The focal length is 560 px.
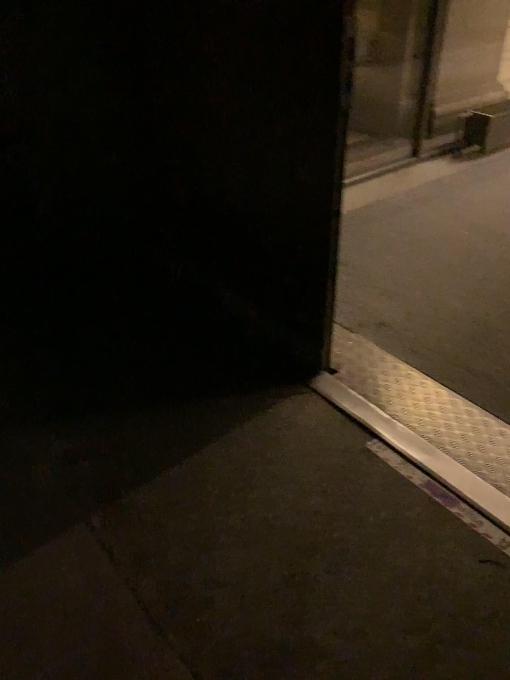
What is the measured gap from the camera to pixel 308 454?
1.68 metres

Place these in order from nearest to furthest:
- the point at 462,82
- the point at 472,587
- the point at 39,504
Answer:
the point at 472,587 → the point at 39,504 → the point at 462,82

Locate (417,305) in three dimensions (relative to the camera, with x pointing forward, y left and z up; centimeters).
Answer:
(243, -70, 12)

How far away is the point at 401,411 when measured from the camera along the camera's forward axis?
6.03 ft

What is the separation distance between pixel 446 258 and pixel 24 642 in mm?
2351

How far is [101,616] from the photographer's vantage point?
130 centimetres

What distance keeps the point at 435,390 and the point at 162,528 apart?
1042 millimetres

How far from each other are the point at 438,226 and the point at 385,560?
2149mm

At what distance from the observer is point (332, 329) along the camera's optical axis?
7.36ft

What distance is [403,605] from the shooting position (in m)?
1.29

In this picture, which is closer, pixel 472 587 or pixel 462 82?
pixel 472 587

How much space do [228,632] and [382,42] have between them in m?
4.29

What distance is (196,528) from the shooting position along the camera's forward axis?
1.48m

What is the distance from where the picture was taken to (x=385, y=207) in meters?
3.29

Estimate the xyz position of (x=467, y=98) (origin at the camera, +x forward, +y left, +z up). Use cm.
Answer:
(478, -181, 199)

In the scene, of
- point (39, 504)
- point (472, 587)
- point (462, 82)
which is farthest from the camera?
point (462, 82)

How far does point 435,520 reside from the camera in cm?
147

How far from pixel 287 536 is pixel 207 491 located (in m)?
0.26

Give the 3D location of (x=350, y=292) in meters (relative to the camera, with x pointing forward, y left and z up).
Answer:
(2.53, -0.43, 0.18)

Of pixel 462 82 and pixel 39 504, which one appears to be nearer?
pixel 39 504

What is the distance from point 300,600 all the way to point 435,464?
569mm

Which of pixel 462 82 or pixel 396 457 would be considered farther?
pixel 462 82

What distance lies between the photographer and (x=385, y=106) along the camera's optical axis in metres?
4.44
